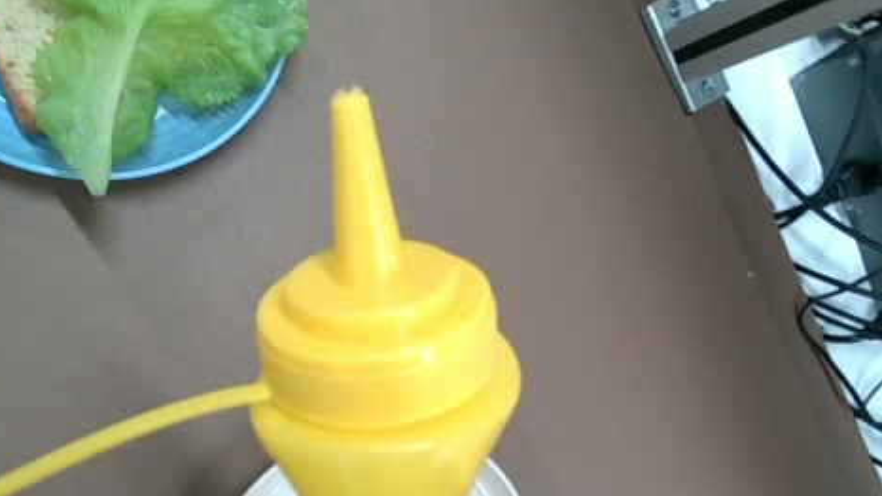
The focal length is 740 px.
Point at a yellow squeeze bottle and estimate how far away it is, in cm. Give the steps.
Location: (390, 368)
Opposite edges: (261, 373), (488, 452)
Apparent size = sqrt((488 - 261)**2 + (452 - 373)**2) = 240 px
True size ~ 3.7 cm
Depth = focal length * true size / apparent size = 740 * 3.7 / 240 = 11.4 cm
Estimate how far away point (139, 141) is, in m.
0.349
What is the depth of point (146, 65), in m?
0.341
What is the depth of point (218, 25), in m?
0.351
